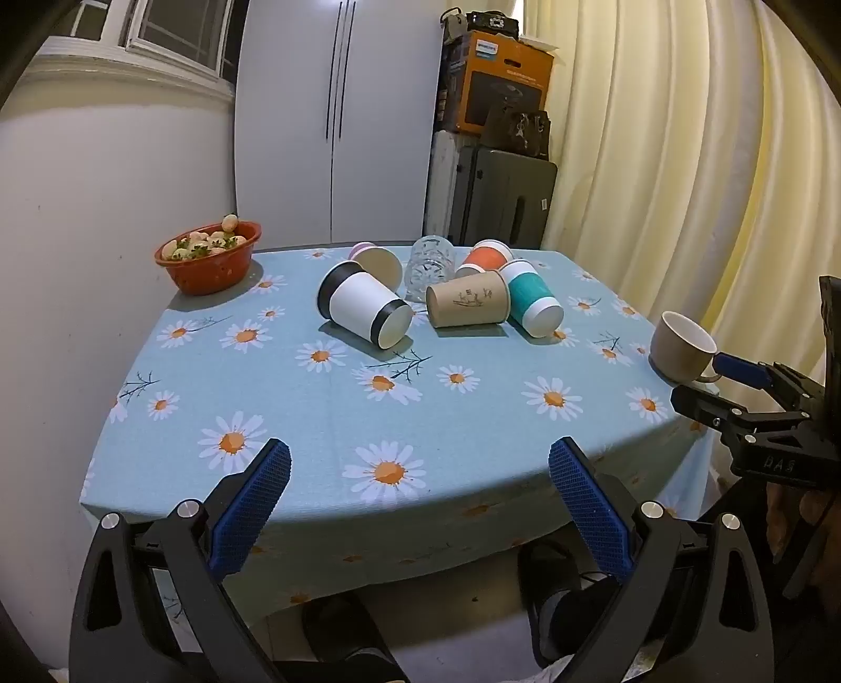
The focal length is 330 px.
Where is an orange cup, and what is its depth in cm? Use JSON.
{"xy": [489, 255], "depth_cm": 45.7}
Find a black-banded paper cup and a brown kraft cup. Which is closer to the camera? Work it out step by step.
Black-banded paper cup: at (355, 300), depth ≈ 33.1 cm
Brown kraft cup: at (474, 300), depth ≈ 37.0 cm
Compare the depths: 33.1 < 37.0
Answer: black-banded paper cup
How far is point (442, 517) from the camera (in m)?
0.240
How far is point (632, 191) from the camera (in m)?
0.894
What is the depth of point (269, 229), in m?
1.496
